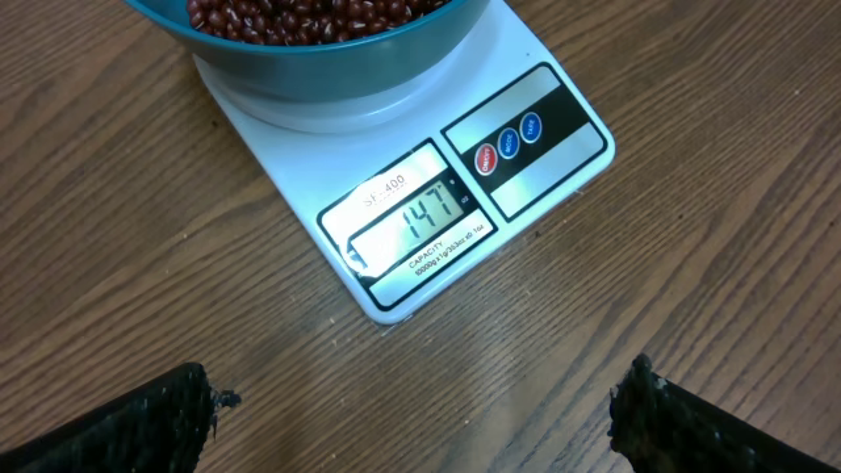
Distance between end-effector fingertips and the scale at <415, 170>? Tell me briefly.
12.9 centimeters from the fingertips.
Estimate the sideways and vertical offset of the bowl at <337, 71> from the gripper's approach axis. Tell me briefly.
You'd move 2.8 centimeters to the left and 5.9 centimeters up.
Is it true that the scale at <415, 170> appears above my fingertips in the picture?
Yes.
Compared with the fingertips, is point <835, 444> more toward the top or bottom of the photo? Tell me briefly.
Point <835, 444> is nearer the bottom of the photo than the fingertips.
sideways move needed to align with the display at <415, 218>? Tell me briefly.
Close to 0.2 centimeters to the left.
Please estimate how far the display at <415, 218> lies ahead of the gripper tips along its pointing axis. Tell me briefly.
Roughly 11.5 centimeters ahead of the tips.
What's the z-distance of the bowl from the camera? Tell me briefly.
Maybe 14.4 centimeters.
